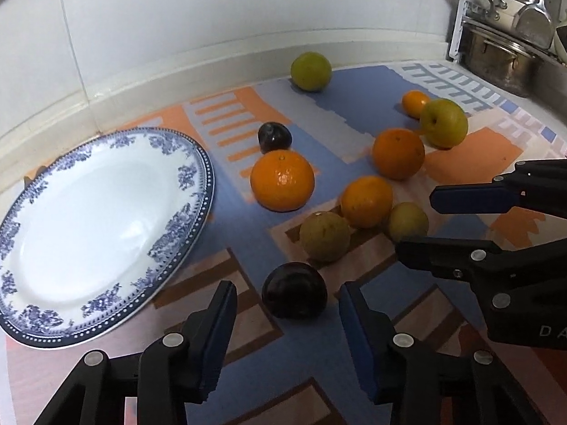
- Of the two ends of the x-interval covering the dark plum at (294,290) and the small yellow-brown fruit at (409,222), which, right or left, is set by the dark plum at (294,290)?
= left
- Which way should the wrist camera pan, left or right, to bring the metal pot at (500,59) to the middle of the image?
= right
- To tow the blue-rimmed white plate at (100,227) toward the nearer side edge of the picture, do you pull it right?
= no
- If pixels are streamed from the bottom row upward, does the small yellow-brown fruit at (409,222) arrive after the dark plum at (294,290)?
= yes
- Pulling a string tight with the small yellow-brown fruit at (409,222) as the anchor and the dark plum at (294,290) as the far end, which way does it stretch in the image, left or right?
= left
